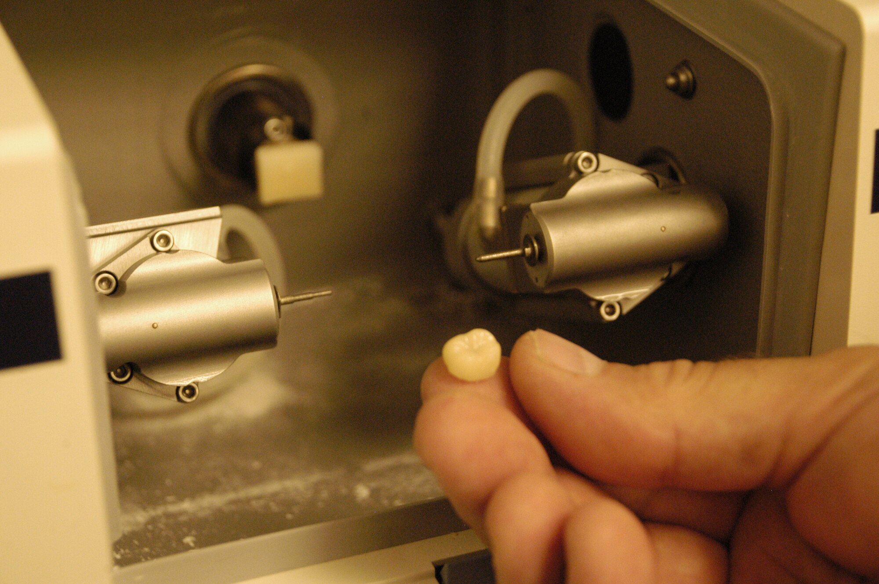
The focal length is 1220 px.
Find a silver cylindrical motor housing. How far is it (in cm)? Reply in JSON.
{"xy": [619, 227], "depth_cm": 26.0}
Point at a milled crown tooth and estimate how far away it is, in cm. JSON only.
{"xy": [472, 355], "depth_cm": 23.9}
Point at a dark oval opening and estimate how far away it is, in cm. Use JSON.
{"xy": [611, 71], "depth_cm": 31.0}
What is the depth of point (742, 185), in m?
0.26
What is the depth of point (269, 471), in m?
0.31
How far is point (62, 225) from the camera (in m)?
0.20
